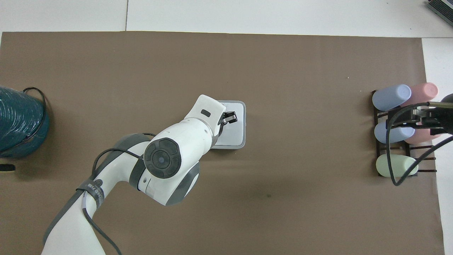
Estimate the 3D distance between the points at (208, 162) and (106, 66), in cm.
52.0
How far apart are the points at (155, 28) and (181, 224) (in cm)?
72.9
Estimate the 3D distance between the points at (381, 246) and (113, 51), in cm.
118.7
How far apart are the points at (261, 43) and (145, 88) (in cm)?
46.8
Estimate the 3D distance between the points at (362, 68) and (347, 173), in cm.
40.2
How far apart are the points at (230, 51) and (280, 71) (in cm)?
20.5
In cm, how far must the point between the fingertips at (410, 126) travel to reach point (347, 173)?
38.7
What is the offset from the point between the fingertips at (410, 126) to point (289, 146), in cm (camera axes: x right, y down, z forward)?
-16.0, 6.9, 36.4
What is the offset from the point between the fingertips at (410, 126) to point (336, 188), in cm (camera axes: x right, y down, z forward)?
0.2, 21.6, 34.5
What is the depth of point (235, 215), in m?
0.844
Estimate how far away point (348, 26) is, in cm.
93.9
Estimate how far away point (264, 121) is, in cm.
88.6
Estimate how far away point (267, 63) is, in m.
0.921
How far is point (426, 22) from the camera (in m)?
0.949
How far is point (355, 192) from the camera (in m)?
0.854
